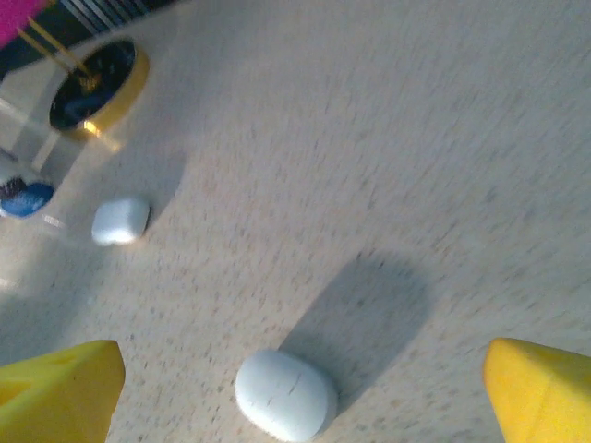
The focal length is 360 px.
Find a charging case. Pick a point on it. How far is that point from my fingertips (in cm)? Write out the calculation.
Where the fingertips would meet: at (302, 359), depth ~ 9.3 cm
Charging case: at (284, 395), depth ~ 19.4 cm
Forward = object depth - fingertip depth = 19.4 - 9.3 = 10.1 cm
Right of the fingertips ~ -0.8 cm
Down from the fingertips ~ 5.7 cm
Straight-line distance = sqrt(forward**2 + right**2 + down**2) = sqrt(10.1**2 + (-0.8)**2 + 5.7**2) = 11.6 cm
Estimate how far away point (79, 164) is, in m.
0.43
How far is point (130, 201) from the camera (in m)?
0.33
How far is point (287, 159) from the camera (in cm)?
29.7
